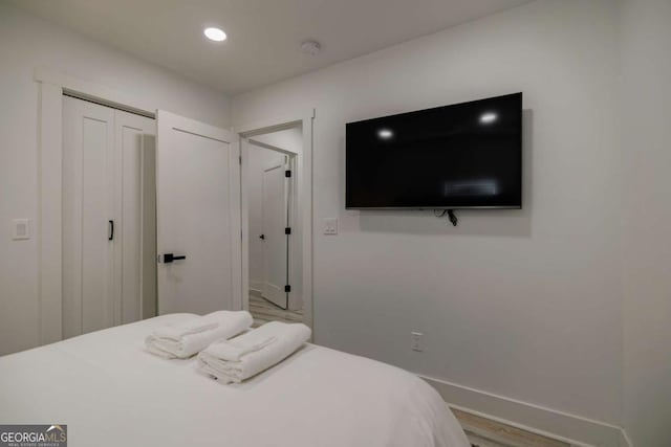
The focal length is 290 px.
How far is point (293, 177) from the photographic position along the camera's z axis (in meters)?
4.08

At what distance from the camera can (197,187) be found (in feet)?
8.66

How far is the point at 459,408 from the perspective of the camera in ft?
6.26

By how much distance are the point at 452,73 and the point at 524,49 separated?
0.41 metres

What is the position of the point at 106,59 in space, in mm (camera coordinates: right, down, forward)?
(-1706, -1226, 2164)

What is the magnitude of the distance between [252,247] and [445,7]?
164 inches

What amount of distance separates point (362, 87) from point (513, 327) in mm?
2009

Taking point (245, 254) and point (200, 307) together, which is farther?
point (245, 254)

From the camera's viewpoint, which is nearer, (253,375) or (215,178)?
(253,375)

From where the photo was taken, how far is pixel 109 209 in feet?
7.39

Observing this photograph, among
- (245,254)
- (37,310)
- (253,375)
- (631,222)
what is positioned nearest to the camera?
(253,375)

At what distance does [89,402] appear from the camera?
0.90 metres

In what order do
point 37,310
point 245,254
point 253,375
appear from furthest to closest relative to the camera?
1. point 245,254
2. point 37,310
3. point 253,375

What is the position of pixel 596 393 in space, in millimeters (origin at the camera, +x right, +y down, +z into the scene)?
(1423, 927, 1587)

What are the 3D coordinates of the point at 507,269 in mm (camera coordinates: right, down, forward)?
(1069, 286, 1801)

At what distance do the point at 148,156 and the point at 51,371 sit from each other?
74.8 inches

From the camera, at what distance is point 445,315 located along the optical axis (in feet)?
6.52

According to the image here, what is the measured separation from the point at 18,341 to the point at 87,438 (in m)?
1.65

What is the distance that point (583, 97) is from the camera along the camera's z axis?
162cm

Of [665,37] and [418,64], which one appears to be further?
[418,64]

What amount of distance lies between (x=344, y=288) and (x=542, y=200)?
149cm

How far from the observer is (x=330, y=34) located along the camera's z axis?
204 centimetres

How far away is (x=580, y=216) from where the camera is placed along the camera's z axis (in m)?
1.62
